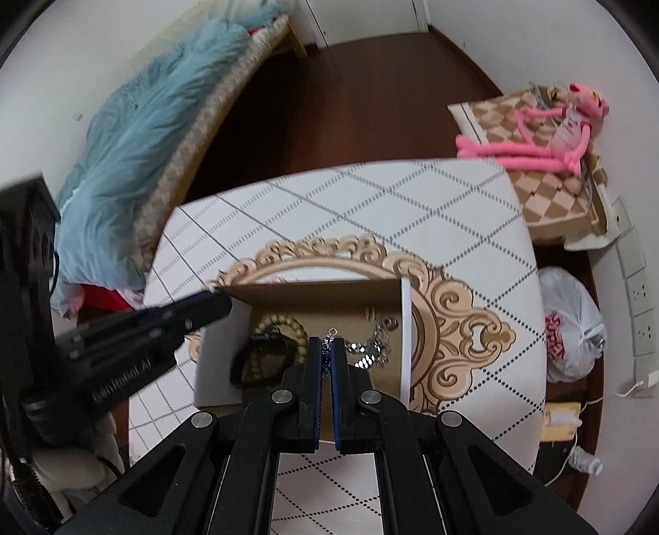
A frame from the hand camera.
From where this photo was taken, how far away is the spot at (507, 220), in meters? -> 0.231 m
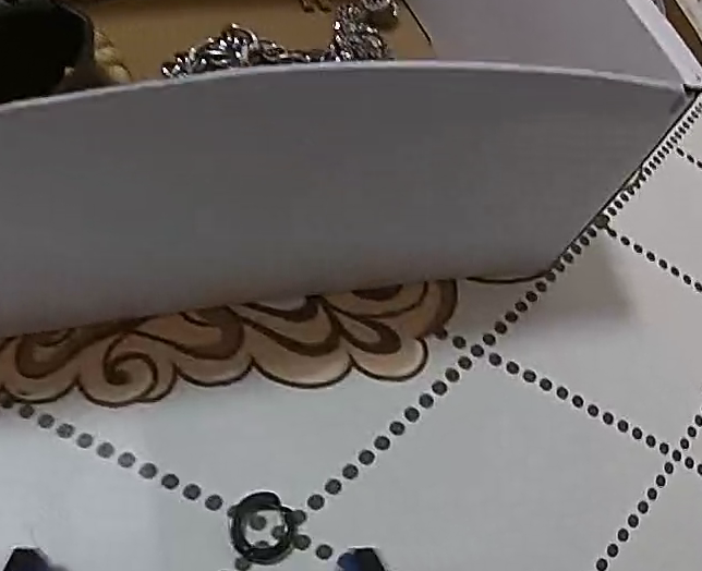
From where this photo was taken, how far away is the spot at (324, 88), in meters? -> 0.093 m
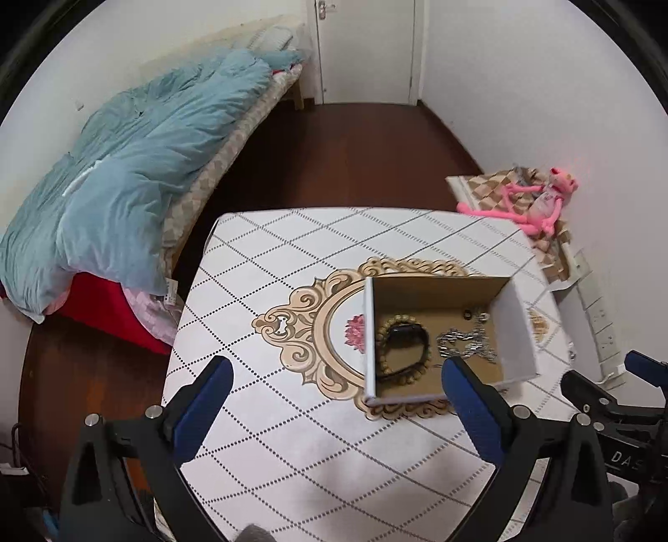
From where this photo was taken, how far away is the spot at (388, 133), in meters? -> 1.507 m
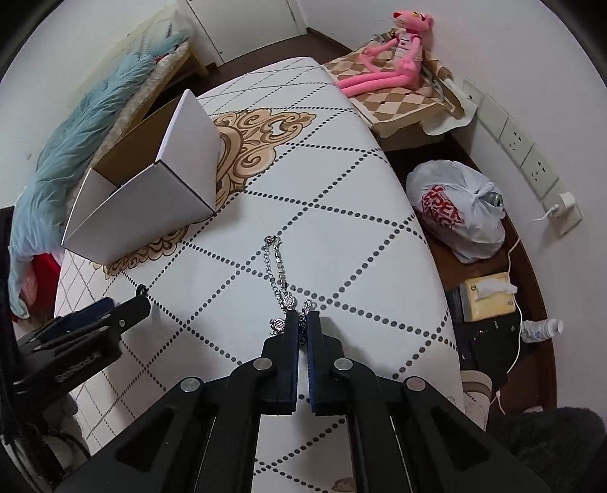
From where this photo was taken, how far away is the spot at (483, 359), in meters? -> 0.388 m
